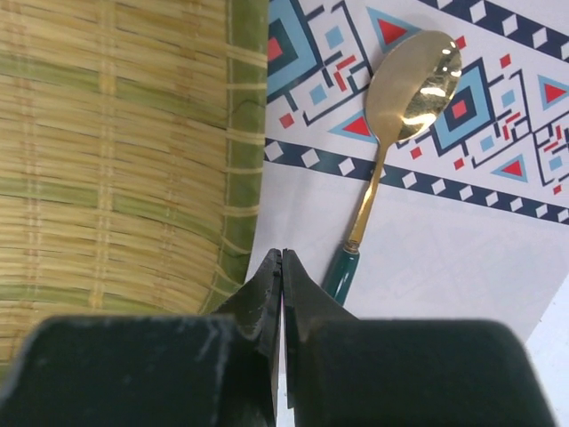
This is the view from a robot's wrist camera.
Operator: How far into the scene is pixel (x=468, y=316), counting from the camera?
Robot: 227 millimetres
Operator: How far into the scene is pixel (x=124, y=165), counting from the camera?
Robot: 133 millimetres
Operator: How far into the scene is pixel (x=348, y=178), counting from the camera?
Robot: 166 millimetres
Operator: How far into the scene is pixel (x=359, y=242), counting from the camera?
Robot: 178 millimetres
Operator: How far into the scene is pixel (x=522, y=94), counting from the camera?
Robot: 169 millimetres
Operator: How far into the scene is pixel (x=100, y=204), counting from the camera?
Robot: 138 millimetres
